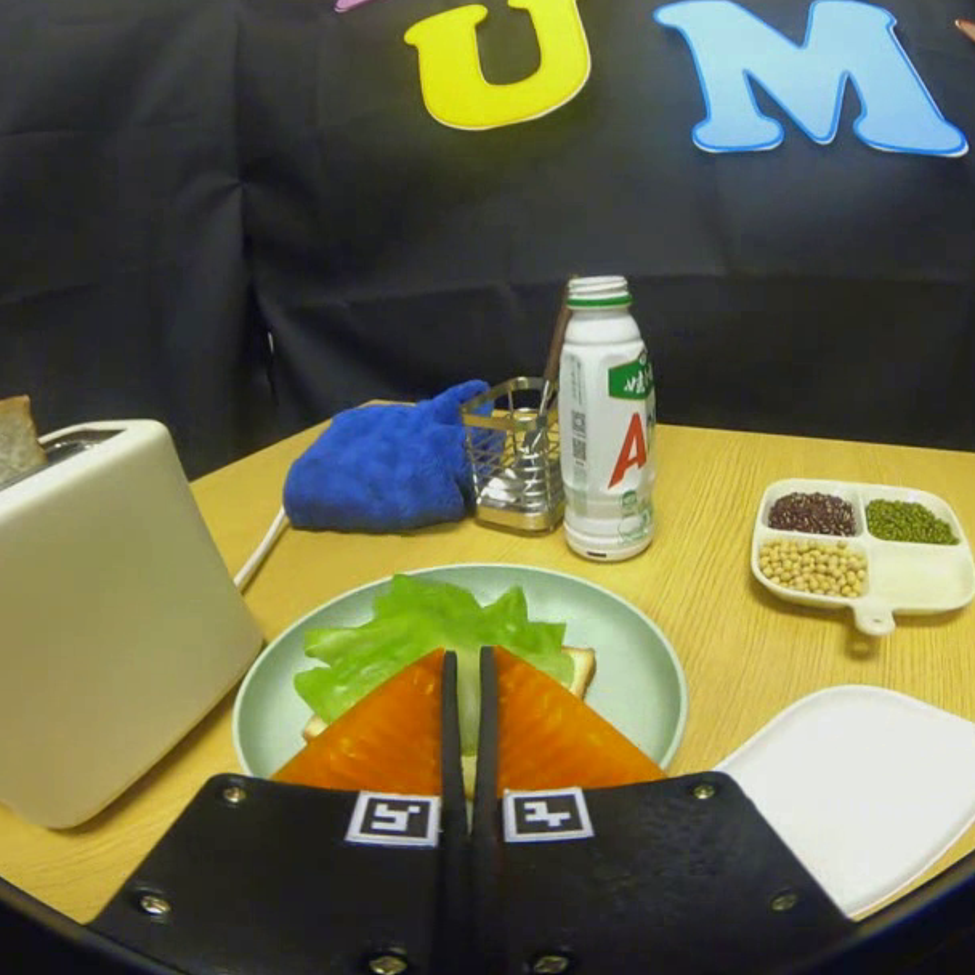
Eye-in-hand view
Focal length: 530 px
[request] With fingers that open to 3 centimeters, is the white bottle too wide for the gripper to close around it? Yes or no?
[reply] yes
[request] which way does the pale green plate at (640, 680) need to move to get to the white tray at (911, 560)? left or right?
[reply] right
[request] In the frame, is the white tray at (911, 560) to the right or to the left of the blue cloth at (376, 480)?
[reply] right
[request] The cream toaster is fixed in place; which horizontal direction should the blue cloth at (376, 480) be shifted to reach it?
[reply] left
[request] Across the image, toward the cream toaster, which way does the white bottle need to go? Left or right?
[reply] left
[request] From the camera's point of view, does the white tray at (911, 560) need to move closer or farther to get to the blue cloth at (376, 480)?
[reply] farther
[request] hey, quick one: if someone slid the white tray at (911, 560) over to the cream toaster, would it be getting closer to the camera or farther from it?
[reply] closer
